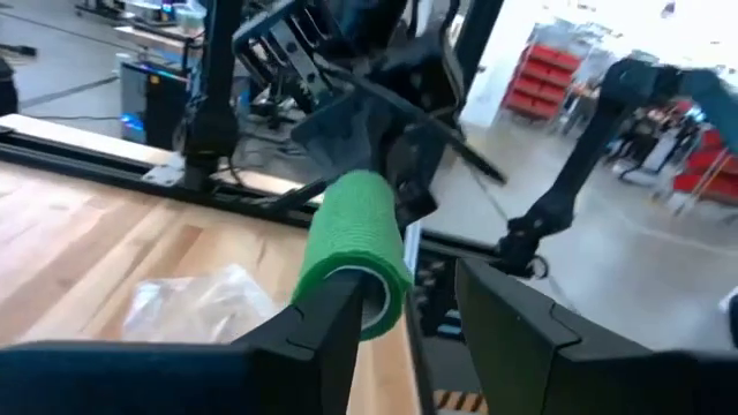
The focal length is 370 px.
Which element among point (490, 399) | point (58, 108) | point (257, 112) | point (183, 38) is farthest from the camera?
point (257, 112)

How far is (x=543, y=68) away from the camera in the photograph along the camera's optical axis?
4575mm

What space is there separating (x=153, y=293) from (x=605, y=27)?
5.33 meters

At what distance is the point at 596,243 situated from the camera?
310.2cm

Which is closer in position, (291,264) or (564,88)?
(291,264)

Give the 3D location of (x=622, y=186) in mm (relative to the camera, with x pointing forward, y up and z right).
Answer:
(4773, 312, 3233)

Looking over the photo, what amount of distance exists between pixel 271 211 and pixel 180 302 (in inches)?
10.20

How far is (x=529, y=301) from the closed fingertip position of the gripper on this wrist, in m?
0.04

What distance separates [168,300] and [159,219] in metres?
0.22

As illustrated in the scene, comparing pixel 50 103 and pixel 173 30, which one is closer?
pixel 173 30

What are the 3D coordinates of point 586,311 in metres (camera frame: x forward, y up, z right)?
(2.121, -0.581, 1.231)

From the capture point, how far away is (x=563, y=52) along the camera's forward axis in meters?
4.46

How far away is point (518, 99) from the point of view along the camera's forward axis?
479.6 cm

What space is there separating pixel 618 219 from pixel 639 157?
45.20 inches

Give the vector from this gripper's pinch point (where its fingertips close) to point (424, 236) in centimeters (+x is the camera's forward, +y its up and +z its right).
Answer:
(61.5, -3.2, 9.3)

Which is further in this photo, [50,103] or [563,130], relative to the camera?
[563,130]

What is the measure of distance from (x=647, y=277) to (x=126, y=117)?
3812mm

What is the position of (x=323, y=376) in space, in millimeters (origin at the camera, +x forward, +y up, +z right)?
(60, -27, -8)

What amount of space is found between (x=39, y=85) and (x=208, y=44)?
2.90 meters

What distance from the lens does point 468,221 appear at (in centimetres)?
284.3

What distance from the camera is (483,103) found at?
15.638ft

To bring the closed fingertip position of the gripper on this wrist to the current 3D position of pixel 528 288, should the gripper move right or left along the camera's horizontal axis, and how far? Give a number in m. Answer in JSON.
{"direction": "right", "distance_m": 0.024}

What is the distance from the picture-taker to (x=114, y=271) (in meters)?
0.46

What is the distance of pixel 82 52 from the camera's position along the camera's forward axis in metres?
3.36

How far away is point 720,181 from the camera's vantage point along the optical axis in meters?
3.81

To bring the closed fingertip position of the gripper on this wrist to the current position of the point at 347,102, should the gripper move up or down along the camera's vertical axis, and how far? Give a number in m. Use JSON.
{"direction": "up", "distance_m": 0.082}

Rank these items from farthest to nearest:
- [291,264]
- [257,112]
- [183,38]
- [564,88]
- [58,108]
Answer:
[564,88] > [257,112] > [58,108] > [183,38] > [291,264]
